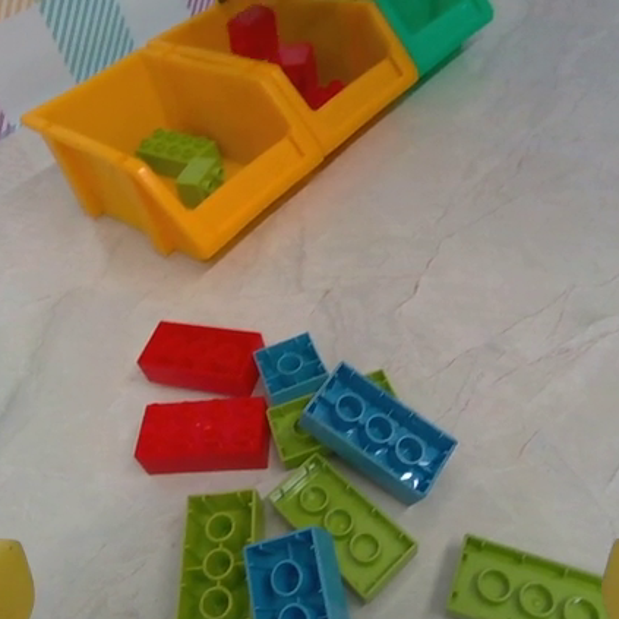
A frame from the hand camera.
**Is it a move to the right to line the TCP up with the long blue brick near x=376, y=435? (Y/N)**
Y

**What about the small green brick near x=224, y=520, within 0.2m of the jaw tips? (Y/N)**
Y

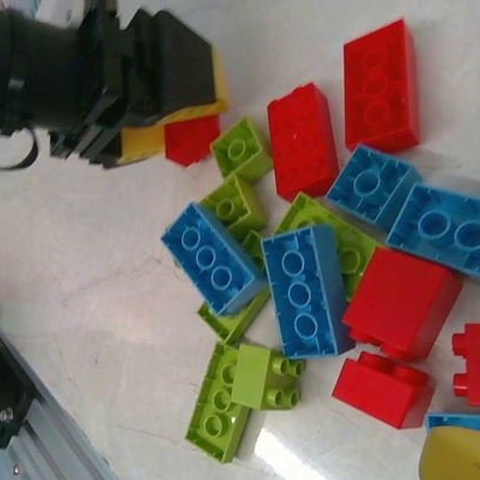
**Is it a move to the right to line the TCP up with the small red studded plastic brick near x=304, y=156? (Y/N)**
Y

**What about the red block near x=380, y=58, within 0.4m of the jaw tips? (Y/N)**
Y

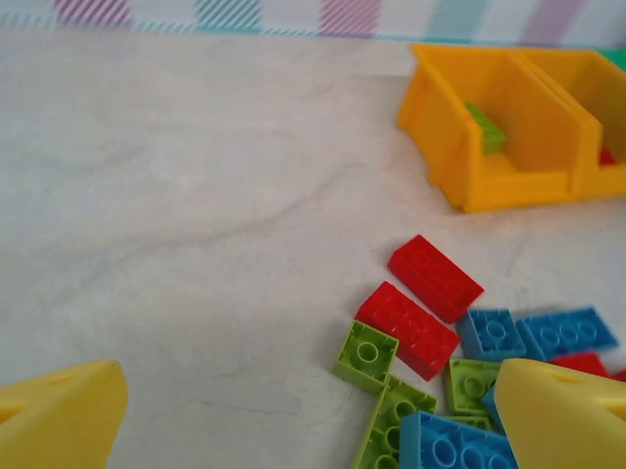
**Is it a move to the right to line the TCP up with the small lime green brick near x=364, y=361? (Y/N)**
Y

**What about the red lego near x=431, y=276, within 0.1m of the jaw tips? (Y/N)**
N

